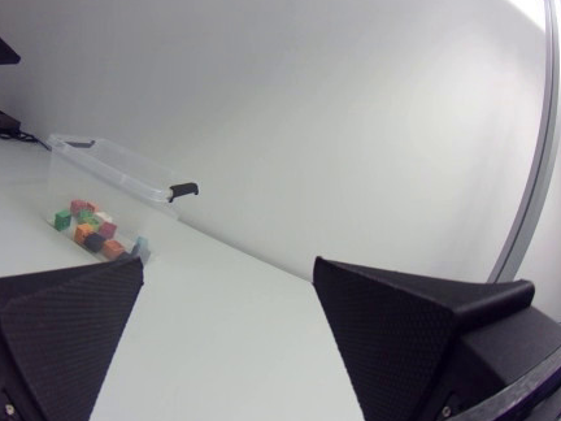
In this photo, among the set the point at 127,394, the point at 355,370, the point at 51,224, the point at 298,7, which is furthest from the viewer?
the point at 298,7

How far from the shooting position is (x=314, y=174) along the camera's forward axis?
2.614 feet

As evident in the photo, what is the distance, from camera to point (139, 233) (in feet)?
1.41

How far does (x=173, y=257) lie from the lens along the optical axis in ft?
2.01

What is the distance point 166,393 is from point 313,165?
2.129 ft

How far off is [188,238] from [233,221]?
14.3cm

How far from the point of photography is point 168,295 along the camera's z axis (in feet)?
1.55

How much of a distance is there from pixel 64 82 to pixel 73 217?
0.74m

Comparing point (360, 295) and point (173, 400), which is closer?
point (360, 295)

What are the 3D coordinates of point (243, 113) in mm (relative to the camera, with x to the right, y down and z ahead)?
(-98, -267, 782)

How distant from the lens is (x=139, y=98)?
31.36 inches

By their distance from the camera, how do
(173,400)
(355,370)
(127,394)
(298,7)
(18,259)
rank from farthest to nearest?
(298,7) > (18,259) > (173,400) > (127,394) > (355,370)

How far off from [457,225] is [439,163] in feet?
0.65

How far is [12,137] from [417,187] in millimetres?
1405

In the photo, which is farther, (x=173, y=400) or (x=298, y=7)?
(x=298, y=7)

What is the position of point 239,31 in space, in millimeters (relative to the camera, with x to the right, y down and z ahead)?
(-102, -515, 737)

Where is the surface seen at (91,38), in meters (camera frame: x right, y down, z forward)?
(-0.659, -0.621, 0.767)

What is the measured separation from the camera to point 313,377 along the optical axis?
42.9cm

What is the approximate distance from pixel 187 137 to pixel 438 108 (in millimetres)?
740

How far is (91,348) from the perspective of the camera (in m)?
0.06

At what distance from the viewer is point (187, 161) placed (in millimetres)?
819

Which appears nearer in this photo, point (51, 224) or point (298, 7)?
point (51, 224)

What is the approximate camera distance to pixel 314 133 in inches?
30.55
